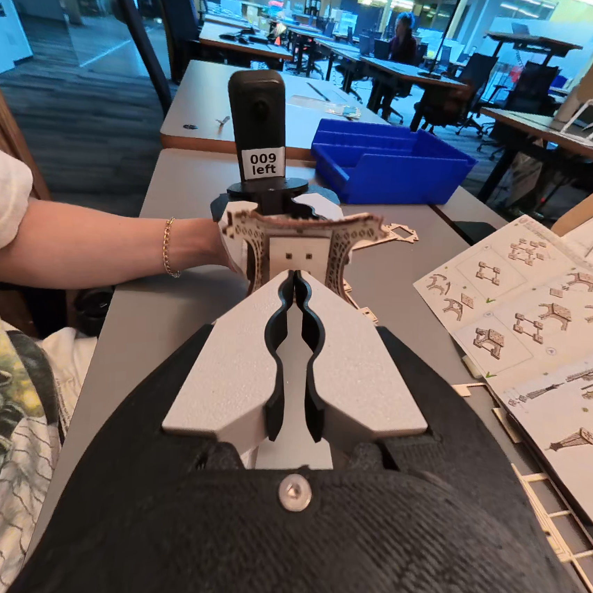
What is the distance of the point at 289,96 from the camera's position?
45.58 inches

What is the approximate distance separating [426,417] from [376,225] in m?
0.089

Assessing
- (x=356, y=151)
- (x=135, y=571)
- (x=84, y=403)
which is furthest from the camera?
(x=356, y=151)

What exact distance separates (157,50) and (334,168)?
5.179 meters

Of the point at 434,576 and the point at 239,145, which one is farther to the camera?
the point at 239,145

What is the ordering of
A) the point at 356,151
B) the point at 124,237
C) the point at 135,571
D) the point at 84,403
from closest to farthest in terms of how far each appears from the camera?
the point at 135,571 → the point at 84,403 → the point at 124,237 → the point at 356,151

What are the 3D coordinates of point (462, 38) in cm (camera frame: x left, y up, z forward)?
(-297.0, 460.3, 501.7)

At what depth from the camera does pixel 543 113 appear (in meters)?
3.498

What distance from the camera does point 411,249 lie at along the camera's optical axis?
1.611 ft

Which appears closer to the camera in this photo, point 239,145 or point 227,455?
point 227,455

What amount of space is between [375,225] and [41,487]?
28.9cm

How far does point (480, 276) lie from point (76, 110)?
382.0 cm

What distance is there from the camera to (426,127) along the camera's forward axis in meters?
3.626

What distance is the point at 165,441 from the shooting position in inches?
2.40

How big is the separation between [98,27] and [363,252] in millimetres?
6111

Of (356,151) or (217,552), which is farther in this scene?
(356,151)

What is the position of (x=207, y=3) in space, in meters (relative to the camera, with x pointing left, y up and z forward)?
(1.403, 4.675, 4.474)

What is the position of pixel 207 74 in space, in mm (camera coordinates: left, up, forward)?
(377, 951, 1202)

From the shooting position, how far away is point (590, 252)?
0.315 metres

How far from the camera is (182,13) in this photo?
254.0 centimetres

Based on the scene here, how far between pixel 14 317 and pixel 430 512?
0.592 meters

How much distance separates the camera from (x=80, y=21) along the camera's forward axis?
393.0 cm

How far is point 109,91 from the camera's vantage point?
3.362m
